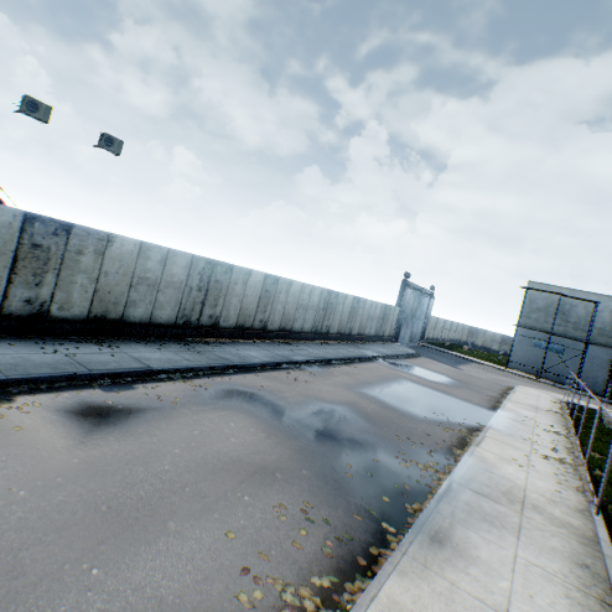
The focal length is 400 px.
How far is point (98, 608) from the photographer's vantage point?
4149mm

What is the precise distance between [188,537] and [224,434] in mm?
3438

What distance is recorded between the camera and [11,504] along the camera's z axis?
5067mm

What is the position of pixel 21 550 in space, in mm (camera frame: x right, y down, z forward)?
(-3186, 2713, 4488)

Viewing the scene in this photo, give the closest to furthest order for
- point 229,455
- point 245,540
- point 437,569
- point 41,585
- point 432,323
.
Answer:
point 41,585
point 245,540
point 437,569
point 229,455
point 432,323

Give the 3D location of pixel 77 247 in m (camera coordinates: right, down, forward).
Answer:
(-6.85, -1.77, 11.30)

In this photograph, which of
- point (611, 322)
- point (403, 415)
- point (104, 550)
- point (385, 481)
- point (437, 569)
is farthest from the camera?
point (611, 322)

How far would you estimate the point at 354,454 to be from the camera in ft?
32.8

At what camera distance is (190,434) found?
8.45 metres

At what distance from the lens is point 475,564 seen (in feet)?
21.7

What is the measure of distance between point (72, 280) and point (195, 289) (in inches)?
196

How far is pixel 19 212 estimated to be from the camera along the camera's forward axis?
9758mm

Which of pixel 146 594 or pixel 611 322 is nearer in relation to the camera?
pixel 146 594

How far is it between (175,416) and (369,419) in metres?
6.51

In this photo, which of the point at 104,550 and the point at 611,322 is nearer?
the point at 104,550

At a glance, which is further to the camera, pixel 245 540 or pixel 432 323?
pixel 432 323

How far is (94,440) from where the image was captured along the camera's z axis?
7.10m

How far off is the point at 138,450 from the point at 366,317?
85.1ft

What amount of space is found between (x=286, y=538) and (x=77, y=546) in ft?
9.24

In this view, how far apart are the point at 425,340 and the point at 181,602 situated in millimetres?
48723

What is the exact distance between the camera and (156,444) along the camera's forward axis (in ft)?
25.1

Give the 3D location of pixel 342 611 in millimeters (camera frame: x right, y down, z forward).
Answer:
(409, 3611, 5129)

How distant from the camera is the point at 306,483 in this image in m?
7.90
